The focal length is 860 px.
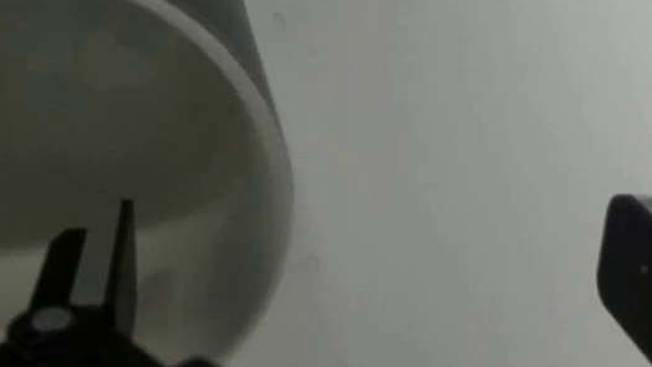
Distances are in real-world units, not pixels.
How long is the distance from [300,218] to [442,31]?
77 millimetres

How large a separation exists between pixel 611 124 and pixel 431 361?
0.344 ft

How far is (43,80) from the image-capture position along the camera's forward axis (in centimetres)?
22.4

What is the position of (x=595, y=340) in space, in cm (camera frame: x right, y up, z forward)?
(9.4, -5.5, 33.1)

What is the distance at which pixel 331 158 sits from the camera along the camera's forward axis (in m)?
0.28

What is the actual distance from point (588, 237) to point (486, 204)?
0.126 feet

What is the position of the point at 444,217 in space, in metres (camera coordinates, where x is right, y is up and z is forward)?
(0.039, -0.011, 0.300)

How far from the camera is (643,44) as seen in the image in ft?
0.92

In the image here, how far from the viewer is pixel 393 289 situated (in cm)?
31.1

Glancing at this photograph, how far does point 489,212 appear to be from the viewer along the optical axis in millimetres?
301

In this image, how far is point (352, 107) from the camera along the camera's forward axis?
27.7 cm

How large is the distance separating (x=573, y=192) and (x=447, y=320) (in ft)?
0.20

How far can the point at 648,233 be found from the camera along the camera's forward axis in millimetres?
158

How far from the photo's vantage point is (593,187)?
0.990 ft

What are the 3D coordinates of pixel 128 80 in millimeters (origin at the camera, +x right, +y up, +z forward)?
(-55, 28, 231)

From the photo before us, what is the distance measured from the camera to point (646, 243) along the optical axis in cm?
15.9
